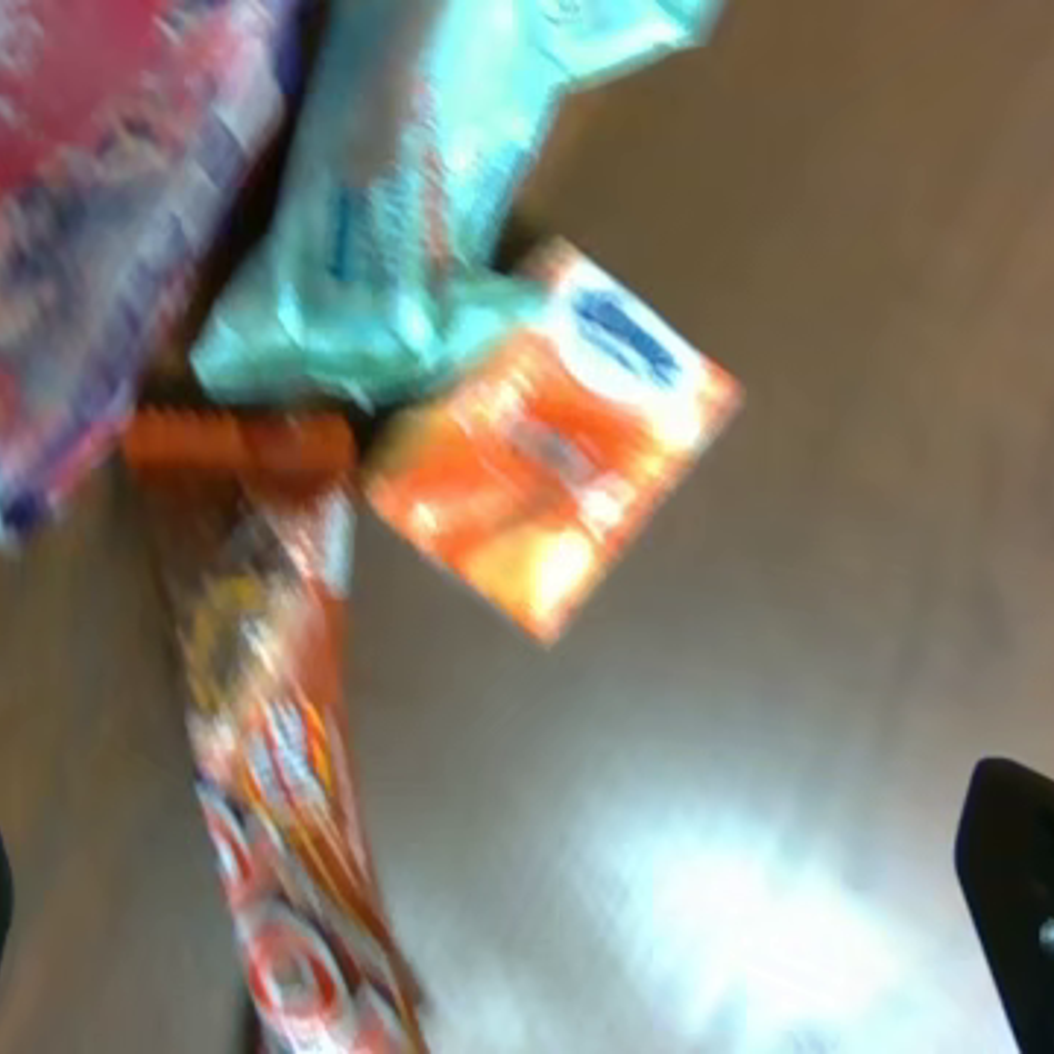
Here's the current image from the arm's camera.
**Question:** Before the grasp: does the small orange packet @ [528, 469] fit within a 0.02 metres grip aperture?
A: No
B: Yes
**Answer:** A

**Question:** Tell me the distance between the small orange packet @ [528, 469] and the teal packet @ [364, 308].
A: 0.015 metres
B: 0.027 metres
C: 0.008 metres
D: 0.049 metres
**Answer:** D

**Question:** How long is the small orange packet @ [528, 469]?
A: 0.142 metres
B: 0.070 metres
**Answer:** B

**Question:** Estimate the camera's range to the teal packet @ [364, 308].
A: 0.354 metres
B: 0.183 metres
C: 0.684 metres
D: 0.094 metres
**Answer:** B

